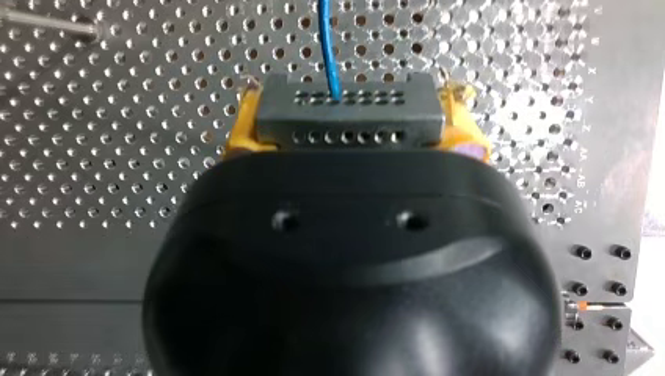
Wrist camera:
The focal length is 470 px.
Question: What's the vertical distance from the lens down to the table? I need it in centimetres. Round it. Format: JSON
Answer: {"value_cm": 36}

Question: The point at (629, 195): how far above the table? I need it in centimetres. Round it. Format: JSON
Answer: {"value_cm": 0}

